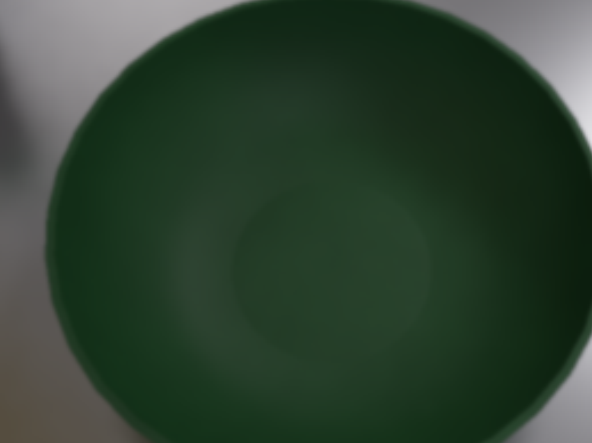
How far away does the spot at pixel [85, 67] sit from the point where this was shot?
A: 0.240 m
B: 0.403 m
B: 0.403 m
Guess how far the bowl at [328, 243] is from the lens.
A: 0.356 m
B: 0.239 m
A: 0.356 m
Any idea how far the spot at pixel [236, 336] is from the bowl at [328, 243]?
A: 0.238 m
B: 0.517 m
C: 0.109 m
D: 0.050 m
D: 0.050 m
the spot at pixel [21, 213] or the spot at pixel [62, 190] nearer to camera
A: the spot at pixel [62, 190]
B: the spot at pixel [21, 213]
A: the spot at pixel [62, 190]
